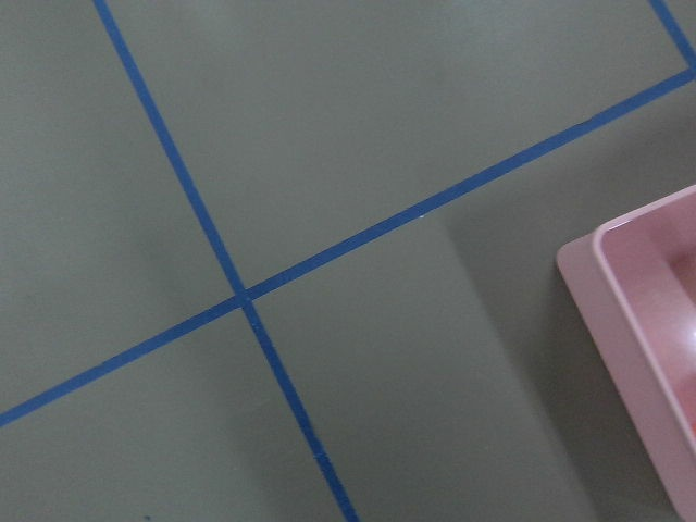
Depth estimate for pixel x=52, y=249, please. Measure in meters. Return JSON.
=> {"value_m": 0.427}
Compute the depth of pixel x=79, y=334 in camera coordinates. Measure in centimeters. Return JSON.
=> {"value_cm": 42.2}
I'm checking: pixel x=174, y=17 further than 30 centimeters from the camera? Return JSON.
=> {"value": true}
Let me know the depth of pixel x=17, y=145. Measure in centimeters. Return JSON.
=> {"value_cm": 43.2}
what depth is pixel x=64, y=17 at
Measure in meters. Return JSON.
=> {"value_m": 0.433}
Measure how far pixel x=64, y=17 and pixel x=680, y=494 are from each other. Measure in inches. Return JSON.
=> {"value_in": 24.0}
